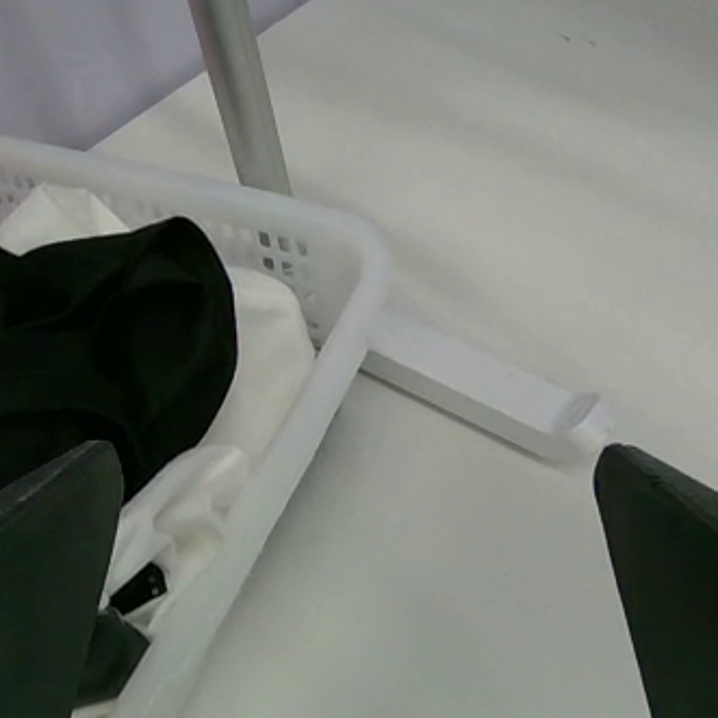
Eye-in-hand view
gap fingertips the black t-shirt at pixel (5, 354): 17 cm
